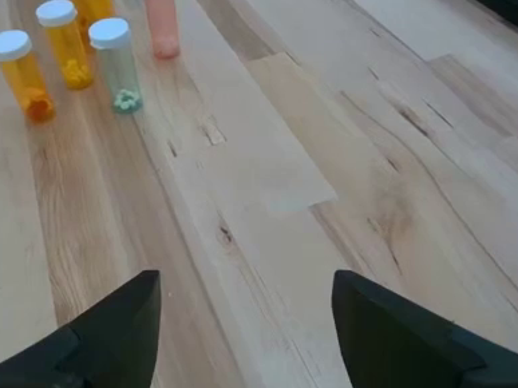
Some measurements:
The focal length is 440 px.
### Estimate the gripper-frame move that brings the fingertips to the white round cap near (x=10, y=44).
13.3 cm left, then 5.8 cm up, then 20.3 cm forward.

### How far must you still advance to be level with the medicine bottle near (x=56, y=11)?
23.6 cm.

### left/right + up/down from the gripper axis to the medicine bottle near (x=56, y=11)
11.0 cm left, then 8.0 cm up.

